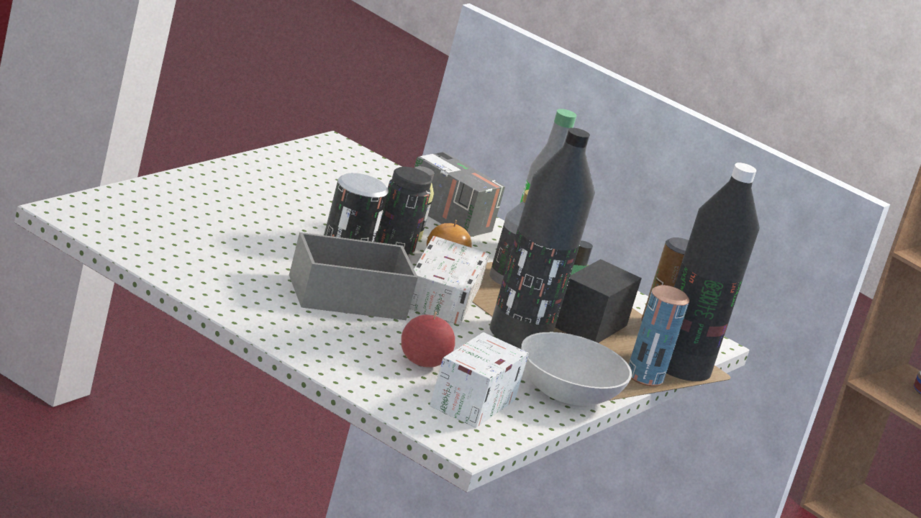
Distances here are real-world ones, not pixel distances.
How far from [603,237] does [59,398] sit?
4.261 feet

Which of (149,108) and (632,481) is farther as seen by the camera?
(149,108)

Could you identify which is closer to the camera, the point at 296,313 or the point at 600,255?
the point at 296,313

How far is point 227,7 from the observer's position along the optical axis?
23.744ft

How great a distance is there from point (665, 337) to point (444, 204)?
1.677ft

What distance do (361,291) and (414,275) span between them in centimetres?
7.5

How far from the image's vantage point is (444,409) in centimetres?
317.6

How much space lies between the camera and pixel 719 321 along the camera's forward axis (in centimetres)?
342.5

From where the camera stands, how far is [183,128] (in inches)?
248.14

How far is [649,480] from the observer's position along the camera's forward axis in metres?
4.122

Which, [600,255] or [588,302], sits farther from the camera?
[600,255]

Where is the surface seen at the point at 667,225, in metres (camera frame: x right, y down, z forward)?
(0.336, -0.054, 4.007)

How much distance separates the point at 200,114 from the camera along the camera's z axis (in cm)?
641.8

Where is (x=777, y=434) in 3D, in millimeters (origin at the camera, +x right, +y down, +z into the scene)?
(508, 281, 3961)

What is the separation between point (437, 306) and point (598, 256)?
72.3cm

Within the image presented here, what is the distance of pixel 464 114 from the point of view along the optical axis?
420.0 cm

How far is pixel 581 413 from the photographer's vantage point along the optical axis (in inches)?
129.09
